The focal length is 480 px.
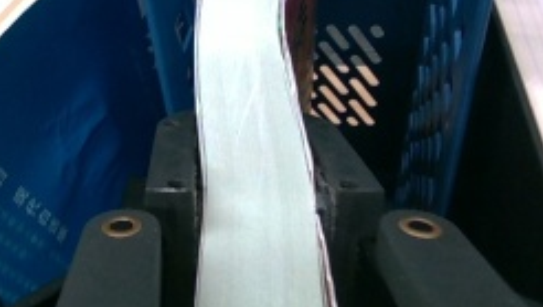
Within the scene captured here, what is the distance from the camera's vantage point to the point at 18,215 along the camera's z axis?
0.13m

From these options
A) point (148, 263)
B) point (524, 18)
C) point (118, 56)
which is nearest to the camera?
point (148, 263)

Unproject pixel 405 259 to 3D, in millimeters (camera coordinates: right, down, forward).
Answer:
(18, 14, 69)

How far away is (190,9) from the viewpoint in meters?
0.15

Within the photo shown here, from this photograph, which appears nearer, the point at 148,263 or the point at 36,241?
the point at 148,263

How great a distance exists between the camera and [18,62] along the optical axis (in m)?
0.12

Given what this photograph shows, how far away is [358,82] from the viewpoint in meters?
0.28

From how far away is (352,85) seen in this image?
0.926 feet

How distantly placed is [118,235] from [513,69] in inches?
4.13

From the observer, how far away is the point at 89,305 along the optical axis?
5.5 centimetres

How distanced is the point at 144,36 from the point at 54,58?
0.05 meters

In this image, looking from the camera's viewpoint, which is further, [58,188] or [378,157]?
[378,157]

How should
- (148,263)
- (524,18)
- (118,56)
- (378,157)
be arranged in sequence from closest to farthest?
(148,263), (524,18), (118,56), (378,157)

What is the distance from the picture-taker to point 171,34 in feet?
0.46

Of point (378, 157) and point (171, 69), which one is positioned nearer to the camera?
point (171, 69)

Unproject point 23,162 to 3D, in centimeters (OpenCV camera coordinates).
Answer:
(-7.2, 0.3, 13.0)

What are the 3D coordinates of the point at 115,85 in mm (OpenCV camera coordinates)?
(-56, -24, 165)

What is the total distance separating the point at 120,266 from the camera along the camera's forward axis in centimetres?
6.2

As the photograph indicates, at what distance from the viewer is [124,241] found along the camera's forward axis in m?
0.07

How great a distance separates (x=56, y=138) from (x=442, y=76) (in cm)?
12.6

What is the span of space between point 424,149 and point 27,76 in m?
0.14

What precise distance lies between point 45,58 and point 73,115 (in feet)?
0.09
